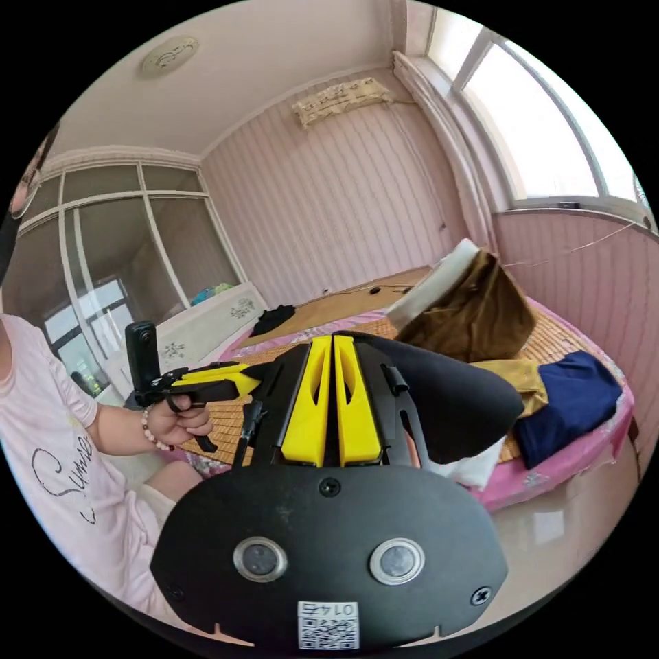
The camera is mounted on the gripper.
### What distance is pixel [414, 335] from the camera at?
490 mm

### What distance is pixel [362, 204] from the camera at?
1780 mm

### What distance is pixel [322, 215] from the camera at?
1922 mm

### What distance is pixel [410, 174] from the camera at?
1492 mm

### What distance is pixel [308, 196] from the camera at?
1852 mm

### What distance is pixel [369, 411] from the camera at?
71 mm

